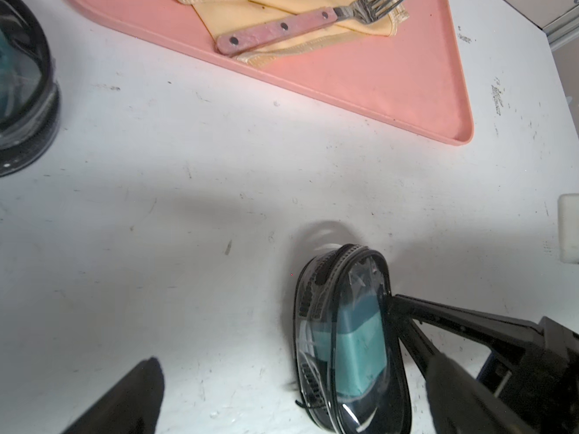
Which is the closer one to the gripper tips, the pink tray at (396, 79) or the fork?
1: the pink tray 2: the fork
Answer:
1
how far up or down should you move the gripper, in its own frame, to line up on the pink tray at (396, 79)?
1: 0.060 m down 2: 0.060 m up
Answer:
2
